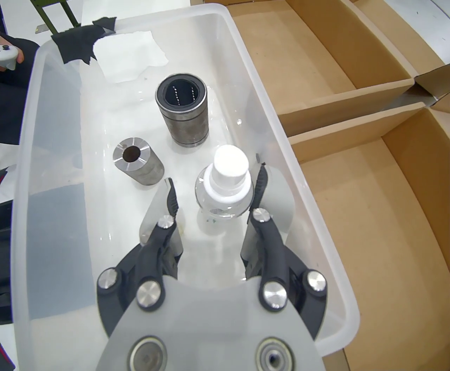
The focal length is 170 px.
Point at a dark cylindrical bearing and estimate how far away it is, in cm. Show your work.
Location: (181, 96)
Opposite edges: (180, 73), (183, 146)
Span in pixels = √((183 - 180)² + (146 - 73)²) = 73 px
Physical span ≈ 8.0 cm
Depth = focal length · physical span / span in pixels = 170 · 8.0 / 73 = 18.6 cm
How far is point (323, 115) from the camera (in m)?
0.187
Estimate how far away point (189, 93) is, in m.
0.181
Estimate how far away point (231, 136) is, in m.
0.227
